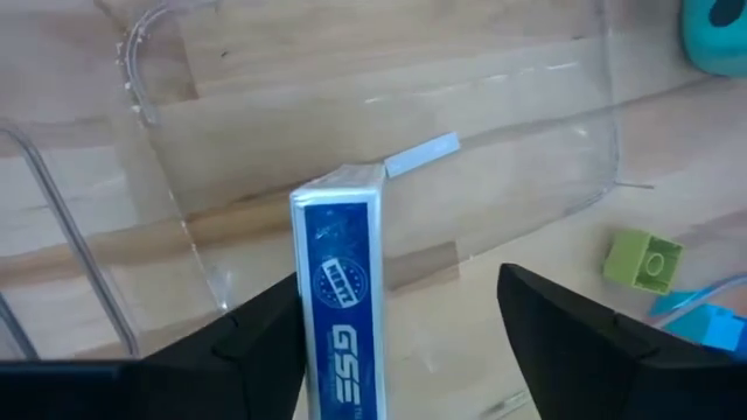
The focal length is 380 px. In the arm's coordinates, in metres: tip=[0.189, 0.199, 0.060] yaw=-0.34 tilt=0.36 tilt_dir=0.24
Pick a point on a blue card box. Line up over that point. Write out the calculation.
Blue card box: pixel (341, 291)
Spot straight below the gripper: (352, 232)
Gap right in the image ≈ -0.025 m
Gap up in the image ≈ 0.007 m, after correcting for the viewing angle (in raw pixels, the point is below the landing spot)
Image right, in the arm's axes = (cos(yaw), sin(yaw)) = (cos(-0.34), sin(-0.34)) = (0.943, -0.333)
Image up, in the arm's axes = (-sin(yaw), cos(yaw)) = (0.333, 0.943)
Move = gap right * image right + gap up * image up = -0.025 * (0.943, -0.333) + 0.007 * (0.333, 0.943) = (-0.021, 0.015) m
Goal = tip + move = (0.189, 0.199) + (-0.021, 0.015) = (0.168, 0.214) m
Length of the move = sqrt((-0.021)^2 + 0.015^2) = 0.026 m
Already lined up (within 0.02 m)? 0.026 >= 0.02, so no
